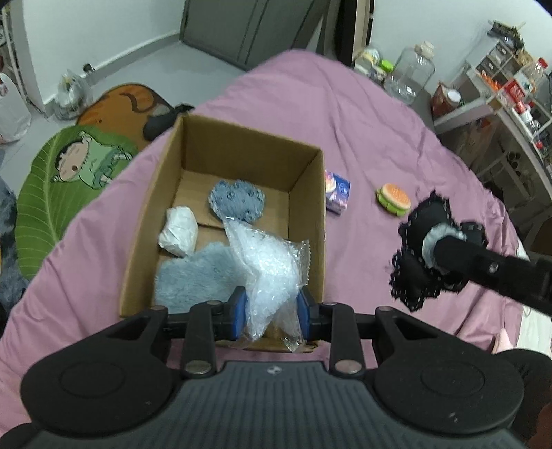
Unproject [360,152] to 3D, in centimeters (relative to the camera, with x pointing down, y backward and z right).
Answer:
(-13.8, -42.3, 15.6)

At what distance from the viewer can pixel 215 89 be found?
1084 mm

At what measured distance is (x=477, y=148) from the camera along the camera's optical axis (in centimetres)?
75.0

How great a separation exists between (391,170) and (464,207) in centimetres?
23.3

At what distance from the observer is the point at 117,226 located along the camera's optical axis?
0.245 meters

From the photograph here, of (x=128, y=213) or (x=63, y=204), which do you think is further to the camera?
(x=63, y=204)

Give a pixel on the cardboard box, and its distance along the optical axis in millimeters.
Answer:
[312, 221], 245 millimeters

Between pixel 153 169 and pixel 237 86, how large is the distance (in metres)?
0.243

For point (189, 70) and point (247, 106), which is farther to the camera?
point (189, 70)

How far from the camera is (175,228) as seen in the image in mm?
238

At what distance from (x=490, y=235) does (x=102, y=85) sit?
62.99 inches

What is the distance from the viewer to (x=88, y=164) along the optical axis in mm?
720

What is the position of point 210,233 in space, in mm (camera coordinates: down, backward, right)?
(4, -283, -71)

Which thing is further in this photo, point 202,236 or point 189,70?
point 189,70

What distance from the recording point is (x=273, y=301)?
0.133m

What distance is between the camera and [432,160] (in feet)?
1.655

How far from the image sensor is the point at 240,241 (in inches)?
5.87

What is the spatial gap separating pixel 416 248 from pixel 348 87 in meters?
0.506
